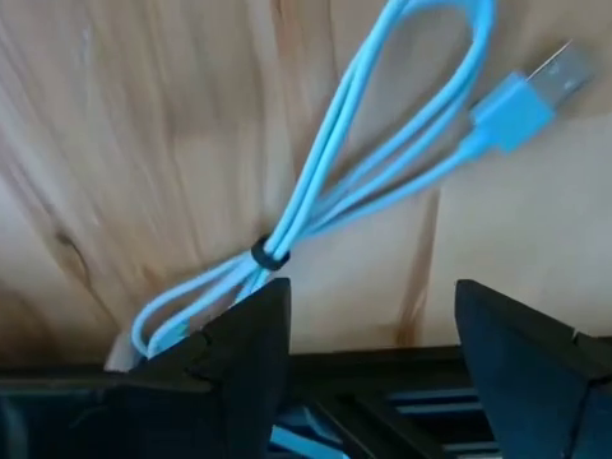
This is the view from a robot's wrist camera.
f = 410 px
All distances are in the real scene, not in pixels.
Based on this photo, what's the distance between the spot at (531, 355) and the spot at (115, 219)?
Somewhere around 0.127 m.

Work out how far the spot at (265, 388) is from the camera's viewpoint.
0.083 m, roughly.

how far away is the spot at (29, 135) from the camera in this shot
Its depth is about 0.123 m.

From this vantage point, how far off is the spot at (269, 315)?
I'd say 0.084 m.

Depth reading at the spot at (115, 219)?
The spot at (115, 219) sits about 0.141 m away.

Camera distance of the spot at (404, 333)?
About 0.177 m.

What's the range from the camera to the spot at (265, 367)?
Roughly 0.082 m.

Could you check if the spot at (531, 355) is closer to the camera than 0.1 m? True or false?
true

